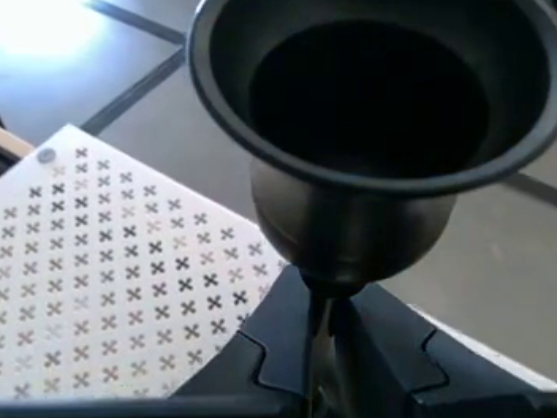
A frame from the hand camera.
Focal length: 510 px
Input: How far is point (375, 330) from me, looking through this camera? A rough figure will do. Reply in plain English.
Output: Looks like 8 centimetres.
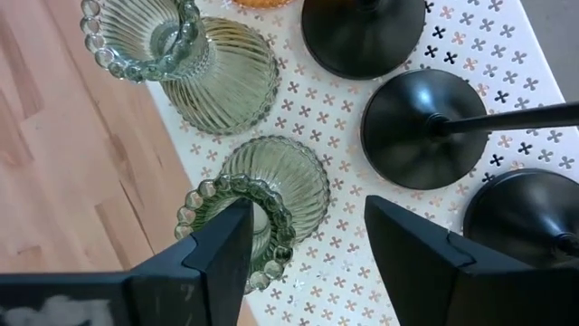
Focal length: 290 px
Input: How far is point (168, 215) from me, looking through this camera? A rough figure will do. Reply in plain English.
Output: Looks like 34 centimetres.
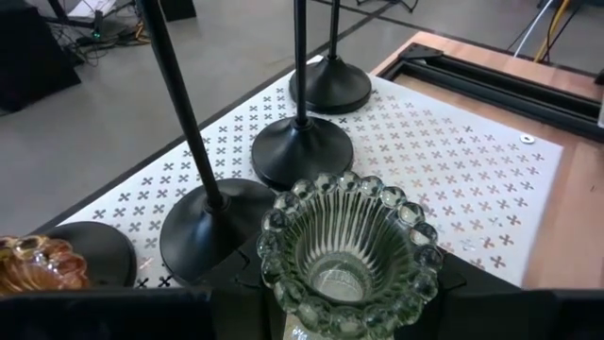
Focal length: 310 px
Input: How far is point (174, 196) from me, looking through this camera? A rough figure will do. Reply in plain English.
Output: Looks like 19 centimetres.
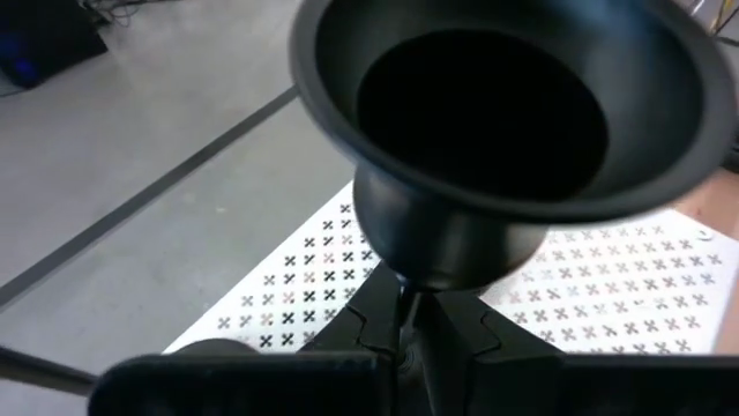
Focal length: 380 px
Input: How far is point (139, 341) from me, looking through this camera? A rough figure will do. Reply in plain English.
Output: Looks like 115 centimetres.
